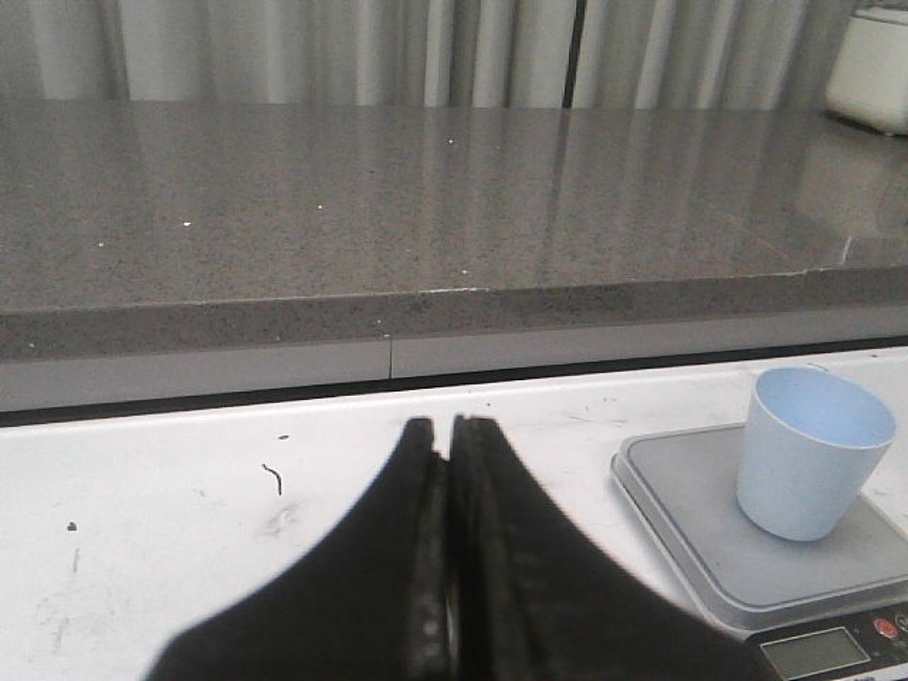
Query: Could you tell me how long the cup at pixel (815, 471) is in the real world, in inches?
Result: The length of the cup at pixel (815, 471) is about 4.0 in.
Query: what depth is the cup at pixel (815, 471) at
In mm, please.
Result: The cup at pixel (815, 471) appears at a camera distance of 379 mm.
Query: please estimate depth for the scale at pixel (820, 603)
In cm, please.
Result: The camera is separated from the scale at pixel (820, 603) by 38.5 cm.
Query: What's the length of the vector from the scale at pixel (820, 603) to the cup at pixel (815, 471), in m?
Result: Straight-line distance, the scale at pixel (820, 603) to the cup at pixel (815, 471): 0.074 m.
